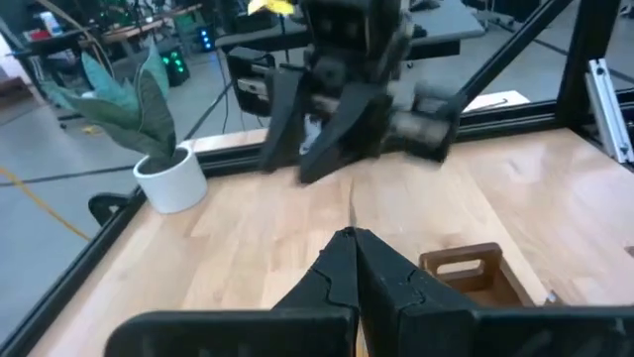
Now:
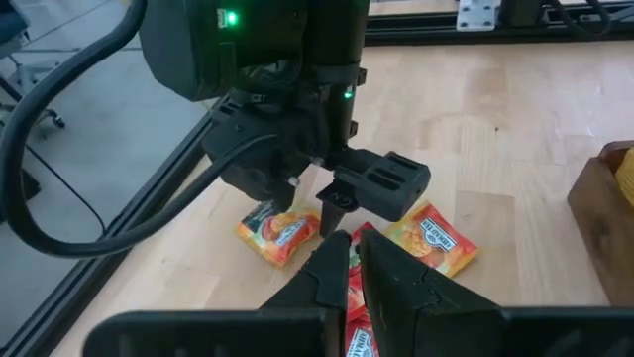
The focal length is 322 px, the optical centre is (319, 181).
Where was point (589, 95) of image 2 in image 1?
[399, 197]
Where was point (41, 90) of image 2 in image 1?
out of view
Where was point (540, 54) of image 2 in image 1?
[365, 166]
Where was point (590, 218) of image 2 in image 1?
hidden
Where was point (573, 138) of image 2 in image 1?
[390, 237]
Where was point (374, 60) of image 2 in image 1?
[236, 189]
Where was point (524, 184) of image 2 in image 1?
hidden
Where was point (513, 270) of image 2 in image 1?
out of view
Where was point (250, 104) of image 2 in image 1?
moved
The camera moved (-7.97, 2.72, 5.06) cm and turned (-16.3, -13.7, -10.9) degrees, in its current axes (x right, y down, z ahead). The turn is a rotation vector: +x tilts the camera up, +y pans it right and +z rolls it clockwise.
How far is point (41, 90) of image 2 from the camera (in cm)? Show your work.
Same point in image 1: out of view, so can't triangulate
Depth by eye ≈ 11.4 cm
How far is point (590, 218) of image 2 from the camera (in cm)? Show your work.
Same point in image 1: hidden, so can't triangulate
Depth by eye ≈ 23.8 cm
